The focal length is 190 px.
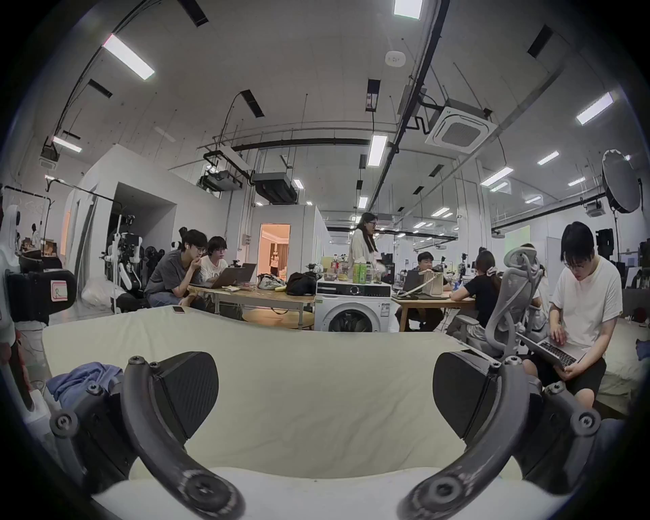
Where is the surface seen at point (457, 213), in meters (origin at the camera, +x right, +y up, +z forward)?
(4.913, 1.732, 5.910)

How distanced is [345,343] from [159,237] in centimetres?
564.8

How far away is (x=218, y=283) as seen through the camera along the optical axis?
1.306 m

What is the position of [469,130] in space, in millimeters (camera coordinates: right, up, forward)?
(2377, 2134, 2083)

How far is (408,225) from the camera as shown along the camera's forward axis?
28.474 feet

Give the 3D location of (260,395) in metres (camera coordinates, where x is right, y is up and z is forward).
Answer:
(-0.185, -0.390, 0.448)

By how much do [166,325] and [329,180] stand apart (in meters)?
8.600

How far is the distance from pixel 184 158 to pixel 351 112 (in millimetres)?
6468

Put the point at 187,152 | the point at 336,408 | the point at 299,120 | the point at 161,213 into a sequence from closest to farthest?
the point at 336,408 < the point at 161,213 < the point at 299,120 < the point at 187,152

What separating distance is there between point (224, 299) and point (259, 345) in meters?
0.884

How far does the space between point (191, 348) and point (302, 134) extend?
628.6 centimetres

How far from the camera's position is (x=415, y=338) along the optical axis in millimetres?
1016

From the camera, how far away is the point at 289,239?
659.2cm

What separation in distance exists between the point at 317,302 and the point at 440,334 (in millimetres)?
922

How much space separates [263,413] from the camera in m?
0.372

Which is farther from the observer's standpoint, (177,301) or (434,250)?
(434,250)

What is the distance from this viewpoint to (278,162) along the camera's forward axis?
708.0 centimetres

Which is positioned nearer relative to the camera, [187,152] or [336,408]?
[336,408]

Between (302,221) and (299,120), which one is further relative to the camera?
(302,221)

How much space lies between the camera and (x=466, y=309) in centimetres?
130.9

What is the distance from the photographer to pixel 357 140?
11.801 ft

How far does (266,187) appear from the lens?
5.433 metres

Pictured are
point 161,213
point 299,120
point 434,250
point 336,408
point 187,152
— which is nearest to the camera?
point 336,408
